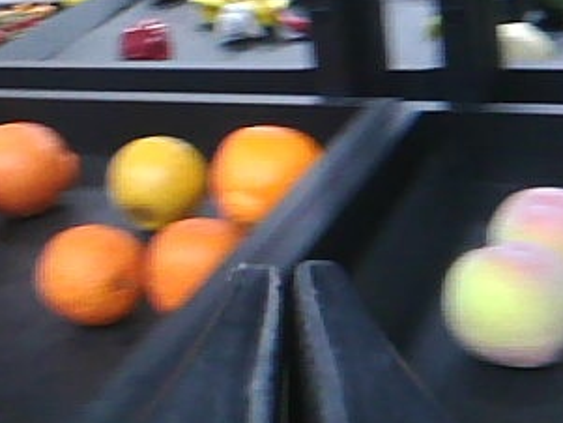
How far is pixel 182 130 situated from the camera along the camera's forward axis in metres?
0.98

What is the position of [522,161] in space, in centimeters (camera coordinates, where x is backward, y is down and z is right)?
(-82.3, -4.4, 21.4)

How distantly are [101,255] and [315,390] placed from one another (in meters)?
0.60

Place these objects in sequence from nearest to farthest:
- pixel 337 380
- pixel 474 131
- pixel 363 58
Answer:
pixel 337 380 < pixel 474 131 < pixel 363 58

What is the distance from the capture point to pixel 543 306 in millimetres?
581

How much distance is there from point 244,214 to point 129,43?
60.2 centimetres

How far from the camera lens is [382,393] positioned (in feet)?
0.29

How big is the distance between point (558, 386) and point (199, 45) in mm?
949

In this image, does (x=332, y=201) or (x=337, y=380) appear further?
(x=332, y=201)

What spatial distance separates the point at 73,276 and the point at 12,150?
246mm

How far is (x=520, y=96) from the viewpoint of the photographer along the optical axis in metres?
0.90

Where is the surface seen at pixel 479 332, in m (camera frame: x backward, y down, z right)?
(-0.592, 0.075, 0.124)

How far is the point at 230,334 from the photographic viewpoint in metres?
0.10

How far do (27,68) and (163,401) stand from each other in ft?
3.75

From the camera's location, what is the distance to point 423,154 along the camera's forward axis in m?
0.83

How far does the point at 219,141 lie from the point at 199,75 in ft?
0.44

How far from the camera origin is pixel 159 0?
1747 mm

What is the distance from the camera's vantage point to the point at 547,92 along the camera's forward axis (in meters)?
0.89

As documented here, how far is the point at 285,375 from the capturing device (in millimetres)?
112

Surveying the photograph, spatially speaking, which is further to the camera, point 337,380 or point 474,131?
point 474,131

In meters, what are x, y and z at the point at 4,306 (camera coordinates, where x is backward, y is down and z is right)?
(-0.755, 0.074, -0.221)

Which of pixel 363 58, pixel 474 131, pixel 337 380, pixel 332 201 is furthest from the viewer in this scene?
pixel 363 58
